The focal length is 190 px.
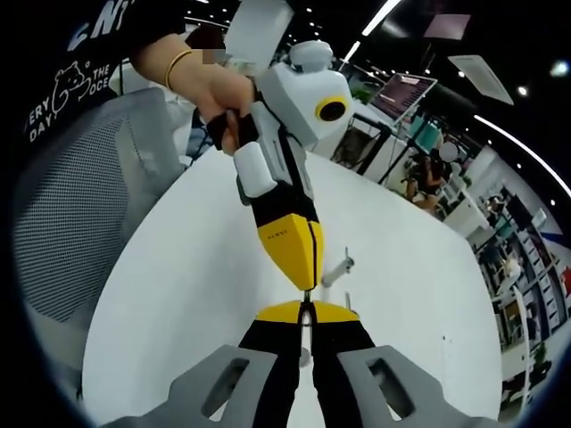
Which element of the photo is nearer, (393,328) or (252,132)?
(252,132)

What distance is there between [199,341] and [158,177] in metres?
0.262

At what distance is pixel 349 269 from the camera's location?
0.701 ft

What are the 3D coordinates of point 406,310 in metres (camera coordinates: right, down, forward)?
(0.198, 0.170, 0.271)

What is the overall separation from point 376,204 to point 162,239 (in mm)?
474

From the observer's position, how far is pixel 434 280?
14.30 inches

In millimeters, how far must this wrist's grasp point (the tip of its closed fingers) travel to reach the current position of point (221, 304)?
114

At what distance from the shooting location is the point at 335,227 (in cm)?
34.7

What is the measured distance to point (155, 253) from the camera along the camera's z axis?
0.184 metres

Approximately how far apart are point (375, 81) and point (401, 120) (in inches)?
189.58

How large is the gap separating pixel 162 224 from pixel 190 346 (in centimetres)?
16.5

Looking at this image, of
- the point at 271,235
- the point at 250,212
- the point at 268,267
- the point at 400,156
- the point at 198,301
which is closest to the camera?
the point at 271,235

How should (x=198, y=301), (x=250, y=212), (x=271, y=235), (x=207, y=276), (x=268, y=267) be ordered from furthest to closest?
(x=250, y=212), (x=268, y=267), (x=207, y=276), (x=198, y=301), (x=271, y=235)

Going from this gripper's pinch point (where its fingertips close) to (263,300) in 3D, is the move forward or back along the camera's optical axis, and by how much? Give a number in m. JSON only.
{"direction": "forward", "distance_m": 0.084}

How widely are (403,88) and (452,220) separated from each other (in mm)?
3182

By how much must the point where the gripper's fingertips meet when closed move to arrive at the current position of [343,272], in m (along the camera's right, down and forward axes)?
(0.052, 0.006, 0.097)

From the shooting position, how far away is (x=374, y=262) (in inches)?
12.78

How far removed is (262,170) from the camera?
4.11 inches

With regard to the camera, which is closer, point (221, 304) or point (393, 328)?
point (221, 304)

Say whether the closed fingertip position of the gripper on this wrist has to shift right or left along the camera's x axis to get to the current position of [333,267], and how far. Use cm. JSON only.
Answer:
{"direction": "right", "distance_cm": 5.1}

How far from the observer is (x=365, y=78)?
3642mm

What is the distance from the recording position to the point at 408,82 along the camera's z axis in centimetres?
47.6

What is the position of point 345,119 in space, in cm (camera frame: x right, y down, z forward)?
(4.2, -8.6, 14.7)

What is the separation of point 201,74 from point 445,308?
0.607 metres

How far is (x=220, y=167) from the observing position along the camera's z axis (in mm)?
338

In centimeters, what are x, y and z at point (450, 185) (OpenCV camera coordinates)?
(302.9, -62.7, 280.7)

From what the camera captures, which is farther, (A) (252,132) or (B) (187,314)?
(B) (187,314)
